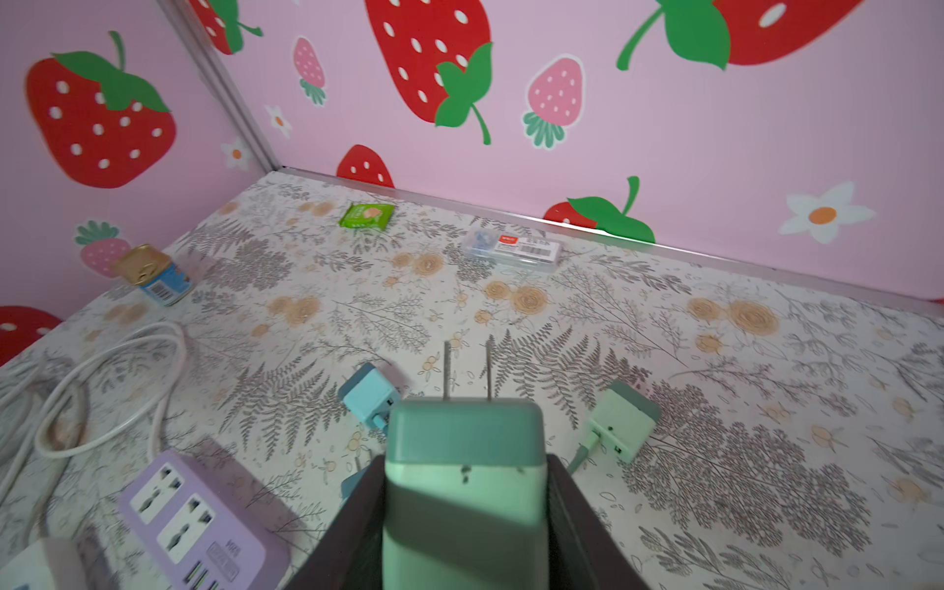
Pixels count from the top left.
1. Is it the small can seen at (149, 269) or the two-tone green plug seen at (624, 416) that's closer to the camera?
the two-tone green plug
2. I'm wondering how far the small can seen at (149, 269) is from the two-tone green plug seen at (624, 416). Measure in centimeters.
approx. 61.8 cm
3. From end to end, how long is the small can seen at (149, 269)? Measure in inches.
approx. 4.1 in
